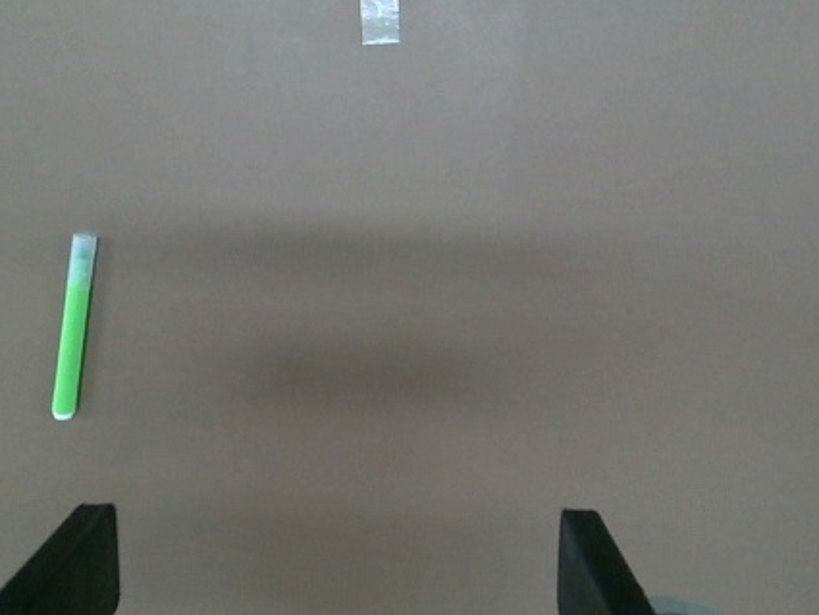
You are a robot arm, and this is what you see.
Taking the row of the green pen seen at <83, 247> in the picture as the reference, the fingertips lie below it.
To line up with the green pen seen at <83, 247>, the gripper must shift left.
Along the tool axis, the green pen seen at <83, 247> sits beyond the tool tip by 34.4 centimetres.
